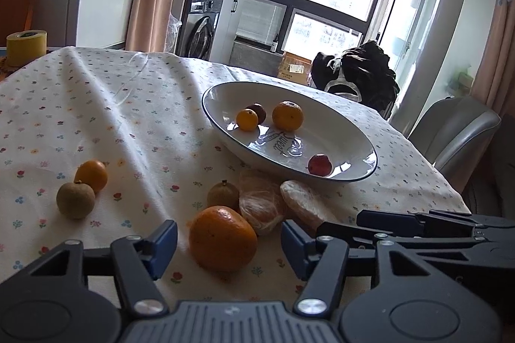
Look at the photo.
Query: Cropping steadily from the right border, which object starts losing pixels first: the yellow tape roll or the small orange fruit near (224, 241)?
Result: The small orange fruit.
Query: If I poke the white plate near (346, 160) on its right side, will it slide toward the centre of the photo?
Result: Yes.
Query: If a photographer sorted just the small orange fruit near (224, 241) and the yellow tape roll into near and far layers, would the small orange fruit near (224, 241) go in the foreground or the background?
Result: The foreground.
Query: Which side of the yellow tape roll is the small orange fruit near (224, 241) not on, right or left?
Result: Left.
